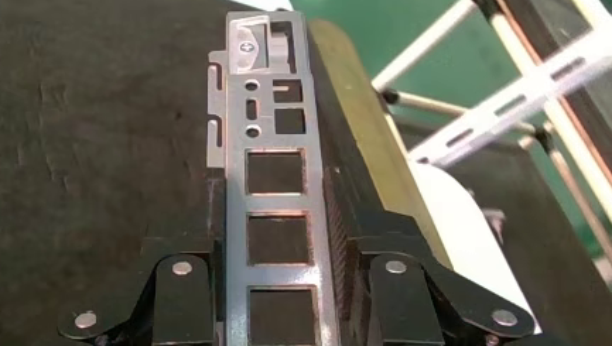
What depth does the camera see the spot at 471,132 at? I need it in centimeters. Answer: ~53 centimeters
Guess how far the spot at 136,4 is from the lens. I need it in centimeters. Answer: ~34 centimeters
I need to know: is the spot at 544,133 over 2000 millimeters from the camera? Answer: no
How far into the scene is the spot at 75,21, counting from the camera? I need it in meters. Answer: ~0.31 meters
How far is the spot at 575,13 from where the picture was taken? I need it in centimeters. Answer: ~108 centimeters
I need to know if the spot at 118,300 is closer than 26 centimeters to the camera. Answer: yes
